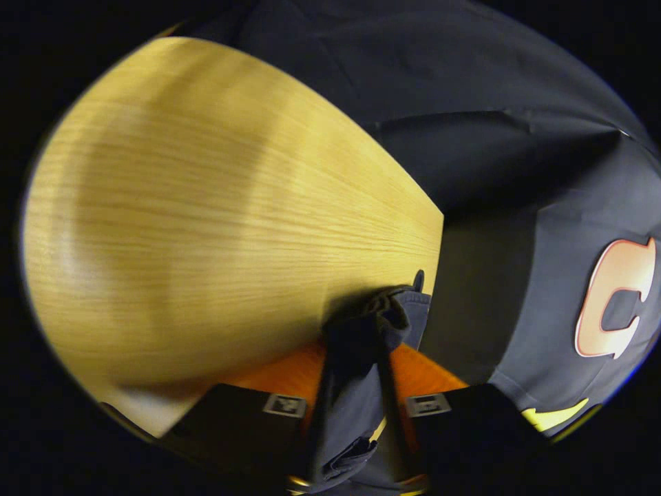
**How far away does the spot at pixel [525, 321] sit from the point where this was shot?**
242 millimetres

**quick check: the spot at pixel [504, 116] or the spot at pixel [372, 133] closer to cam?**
The spot at pixel [504, 116]

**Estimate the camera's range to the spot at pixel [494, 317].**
288 millimetres

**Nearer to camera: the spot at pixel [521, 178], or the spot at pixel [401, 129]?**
The spot at pixel [521, 178]

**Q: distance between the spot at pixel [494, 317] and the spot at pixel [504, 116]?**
439 millimetres

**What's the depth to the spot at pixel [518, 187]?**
281 millimetres

